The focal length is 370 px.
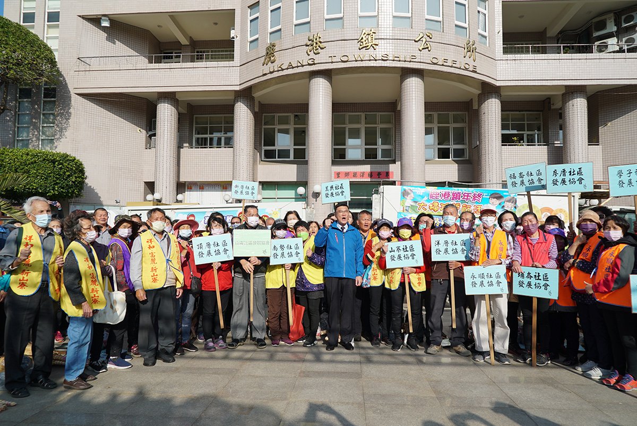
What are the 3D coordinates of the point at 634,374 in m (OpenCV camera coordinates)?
(3.53, 1.80, 4.18)

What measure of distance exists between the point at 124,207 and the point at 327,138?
28.4 ft

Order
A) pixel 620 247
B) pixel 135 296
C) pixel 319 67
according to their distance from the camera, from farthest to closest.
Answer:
pixel 319 67 > pixel 135 296 > pixel 620 247

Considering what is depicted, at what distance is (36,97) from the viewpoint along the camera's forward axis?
17.1m

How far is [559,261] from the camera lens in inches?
197

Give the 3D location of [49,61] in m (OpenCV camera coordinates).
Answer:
(-11.42, -6.43, 15.89)

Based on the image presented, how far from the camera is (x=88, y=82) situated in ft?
55.3

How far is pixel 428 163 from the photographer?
57.2 ft

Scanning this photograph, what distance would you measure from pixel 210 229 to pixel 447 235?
3488mm

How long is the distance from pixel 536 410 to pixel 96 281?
481 centimetres

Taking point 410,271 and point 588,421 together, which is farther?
point 410,271

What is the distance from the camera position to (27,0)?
17719 mm

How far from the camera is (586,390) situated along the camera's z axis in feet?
13.5

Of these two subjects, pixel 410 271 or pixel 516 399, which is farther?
pixel 410 271

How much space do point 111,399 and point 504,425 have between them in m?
3.79

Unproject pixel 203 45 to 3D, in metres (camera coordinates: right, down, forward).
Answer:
(-6.00, -8.70, 19.44)

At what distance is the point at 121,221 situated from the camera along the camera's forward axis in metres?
5.00

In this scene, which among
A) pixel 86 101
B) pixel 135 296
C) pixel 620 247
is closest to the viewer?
pixel 620 247

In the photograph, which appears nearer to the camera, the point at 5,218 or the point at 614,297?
the point at 614,297

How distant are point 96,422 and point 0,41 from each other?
17.0 meters

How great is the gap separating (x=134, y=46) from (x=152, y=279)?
17.7m

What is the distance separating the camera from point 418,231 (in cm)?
583

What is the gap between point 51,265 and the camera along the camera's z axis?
411cm
